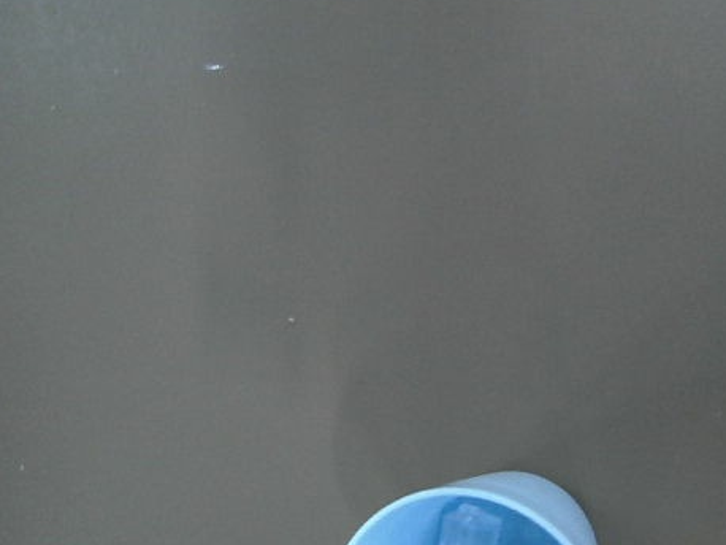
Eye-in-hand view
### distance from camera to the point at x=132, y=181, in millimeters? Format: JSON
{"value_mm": 341}

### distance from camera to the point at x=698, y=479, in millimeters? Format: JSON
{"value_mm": 242}

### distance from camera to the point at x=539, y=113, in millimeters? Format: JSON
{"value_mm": 273}

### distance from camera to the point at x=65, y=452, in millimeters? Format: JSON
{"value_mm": 343}

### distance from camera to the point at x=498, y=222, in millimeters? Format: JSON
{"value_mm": 276}

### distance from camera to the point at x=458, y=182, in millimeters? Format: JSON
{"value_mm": 283}

